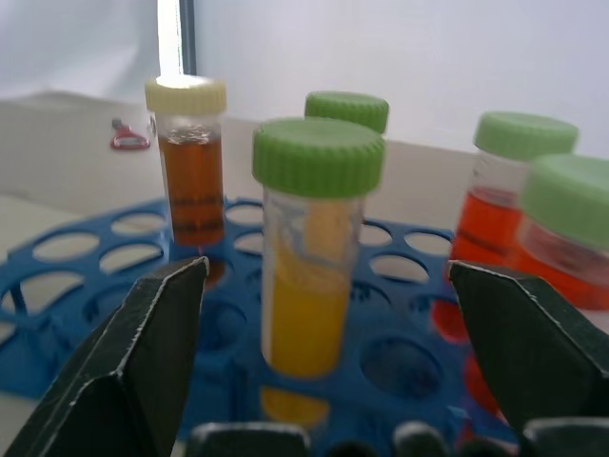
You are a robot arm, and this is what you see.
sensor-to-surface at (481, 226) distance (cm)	16.1
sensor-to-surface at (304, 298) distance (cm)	11.5
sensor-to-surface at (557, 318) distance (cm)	6.5
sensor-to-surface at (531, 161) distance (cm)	14.1
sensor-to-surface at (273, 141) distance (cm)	9.8
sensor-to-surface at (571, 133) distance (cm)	14.1
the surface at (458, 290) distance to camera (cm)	9.7
